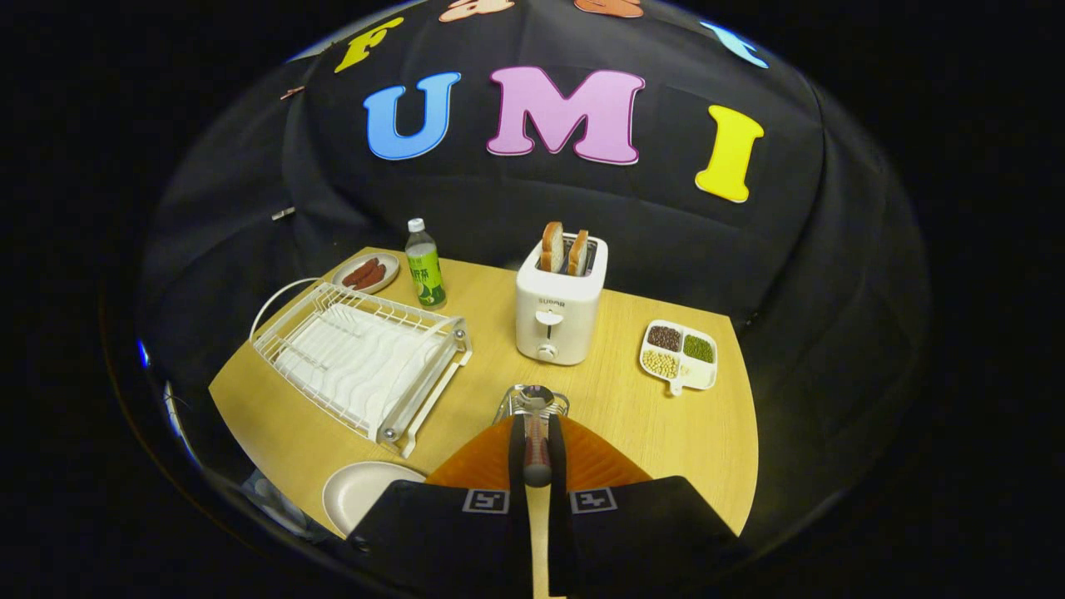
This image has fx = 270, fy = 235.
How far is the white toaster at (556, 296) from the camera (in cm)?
37.1
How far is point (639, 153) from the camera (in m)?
0.48
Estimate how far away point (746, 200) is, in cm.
48.1
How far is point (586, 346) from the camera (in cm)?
41.2
